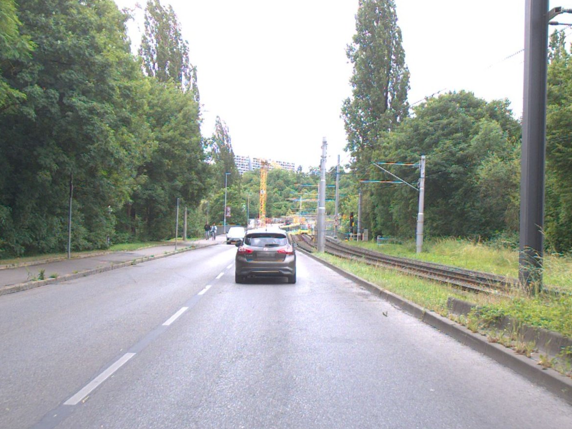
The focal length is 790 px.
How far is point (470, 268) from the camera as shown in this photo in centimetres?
4514

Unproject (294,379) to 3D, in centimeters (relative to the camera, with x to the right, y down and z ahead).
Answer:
(9, 166, 832)

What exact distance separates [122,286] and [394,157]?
45368 mm

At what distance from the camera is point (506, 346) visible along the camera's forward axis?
9.82 meters

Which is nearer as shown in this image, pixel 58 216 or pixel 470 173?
pixel 58 216

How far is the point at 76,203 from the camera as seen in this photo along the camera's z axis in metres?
35.0

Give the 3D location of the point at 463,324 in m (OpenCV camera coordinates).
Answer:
(2.72, 1.60, 12.07)

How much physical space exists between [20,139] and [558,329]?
25.5 meters

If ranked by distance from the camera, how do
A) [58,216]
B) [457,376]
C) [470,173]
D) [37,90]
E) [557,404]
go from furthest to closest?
[470,173] > [58,216] > [37,90] > [457,376] > [557,404]

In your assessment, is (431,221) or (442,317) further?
(431,221)

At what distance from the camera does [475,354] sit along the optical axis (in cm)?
1019

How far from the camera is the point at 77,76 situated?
2574 cm

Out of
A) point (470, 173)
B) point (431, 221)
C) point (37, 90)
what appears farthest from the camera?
point (431, 221)

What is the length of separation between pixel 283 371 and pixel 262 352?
1.38m

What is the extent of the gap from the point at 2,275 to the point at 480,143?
4388 centimetres

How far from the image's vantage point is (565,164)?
4256 cm

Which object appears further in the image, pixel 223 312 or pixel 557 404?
pixel 223 312

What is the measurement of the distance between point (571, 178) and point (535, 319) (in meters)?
34.3

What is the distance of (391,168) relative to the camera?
217ft

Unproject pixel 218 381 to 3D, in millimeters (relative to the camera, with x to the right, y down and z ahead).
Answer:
(-704, 1663, 8305)

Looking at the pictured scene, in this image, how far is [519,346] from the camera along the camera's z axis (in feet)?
31.6

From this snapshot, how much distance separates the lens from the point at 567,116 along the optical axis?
3973cm

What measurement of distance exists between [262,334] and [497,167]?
46.8 metres
